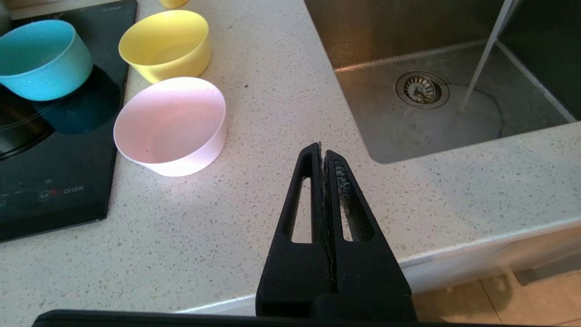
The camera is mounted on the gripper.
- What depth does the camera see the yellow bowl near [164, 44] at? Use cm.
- 45.1 cm
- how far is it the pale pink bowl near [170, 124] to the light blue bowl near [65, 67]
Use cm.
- 15.3 cm
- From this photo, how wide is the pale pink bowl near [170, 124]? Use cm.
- 13.2 cm
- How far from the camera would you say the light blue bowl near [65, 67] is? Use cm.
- 37.5 cm
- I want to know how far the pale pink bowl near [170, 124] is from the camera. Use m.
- 0.378 m
